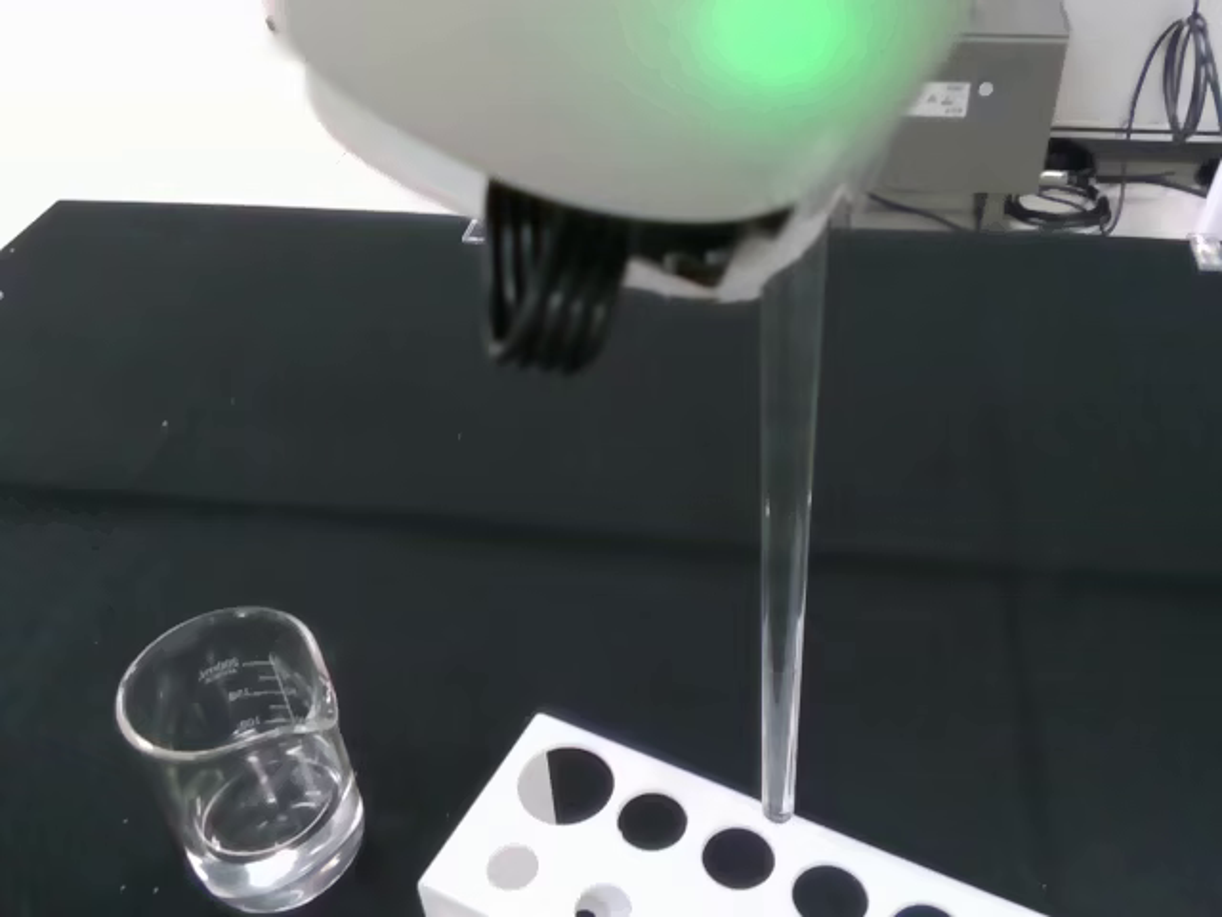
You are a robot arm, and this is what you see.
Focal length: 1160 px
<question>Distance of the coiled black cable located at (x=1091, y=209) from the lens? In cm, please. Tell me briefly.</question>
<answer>Approximately 237.5 centimetres.</answer>
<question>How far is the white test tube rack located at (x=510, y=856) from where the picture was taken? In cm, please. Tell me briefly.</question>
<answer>Depth: 35.4 centimetres.</answer>
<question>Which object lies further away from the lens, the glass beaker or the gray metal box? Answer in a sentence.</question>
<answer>I'd go with the gray metal box.</answer>
